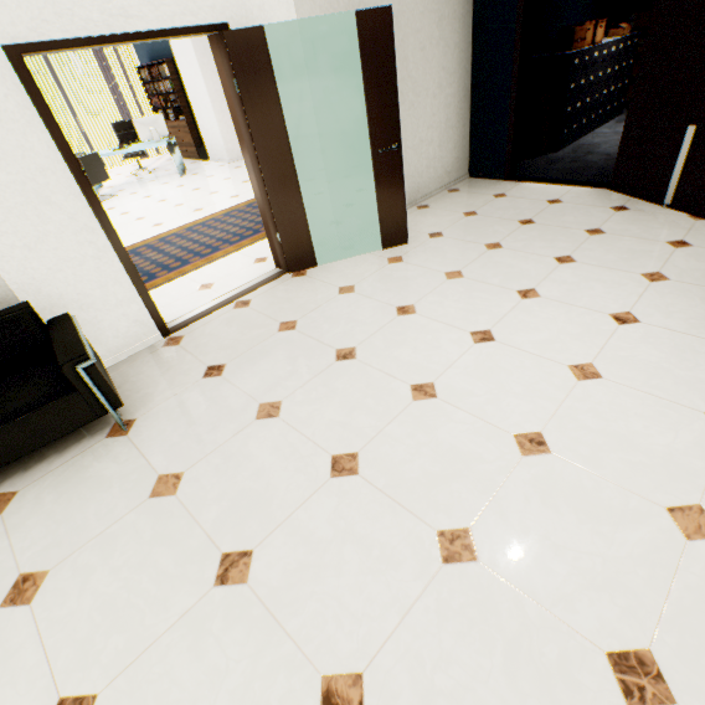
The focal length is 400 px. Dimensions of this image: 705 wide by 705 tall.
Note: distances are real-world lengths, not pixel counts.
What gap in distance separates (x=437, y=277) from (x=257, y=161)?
2021 millimetres

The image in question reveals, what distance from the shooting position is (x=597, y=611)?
149 cm

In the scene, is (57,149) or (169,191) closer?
(57,149)

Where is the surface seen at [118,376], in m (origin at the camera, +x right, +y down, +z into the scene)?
(-1.93, 0.21, 3.36)

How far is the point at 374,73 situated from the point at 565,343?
2.89m

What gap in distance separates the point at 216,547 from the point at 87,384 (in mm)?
1378

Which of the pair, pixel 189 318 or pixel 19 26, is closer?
pixel 19 26

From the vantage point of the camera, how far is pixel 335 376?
291 centimetres

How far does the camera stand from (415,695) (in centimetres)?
139

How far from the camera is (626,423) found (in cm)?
217

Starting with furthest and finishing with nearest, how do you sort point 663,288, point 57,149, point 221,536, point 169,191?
1. point 169,191
2. point 663,288
3. point 57,149
4. point 221,536

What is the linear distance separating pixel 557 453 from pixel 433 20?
522 cm

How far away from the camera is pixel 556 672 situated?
137 cm

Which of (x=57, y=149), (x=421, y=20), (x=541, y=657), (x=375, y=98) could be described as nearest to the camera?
(x=541, y=657)

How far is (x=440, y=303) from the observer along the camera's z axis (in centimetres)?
350

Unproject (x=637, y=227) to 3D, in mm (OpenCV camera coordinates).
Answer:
(2979, -1299, 4083)

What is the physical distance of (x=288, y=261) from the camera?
4376mm

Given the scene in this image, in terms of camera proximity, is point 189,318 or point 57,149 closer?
point 57,149

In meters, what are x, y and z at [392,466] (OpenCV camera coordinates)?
(0.23, 0.64, 2.20)

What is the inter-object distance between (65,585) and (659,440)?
10.3 feet

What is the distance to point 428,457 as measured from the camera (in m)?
2.21

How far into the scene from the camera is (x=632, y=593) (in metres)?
1.52

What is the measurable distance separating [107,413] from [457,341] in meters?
2.51
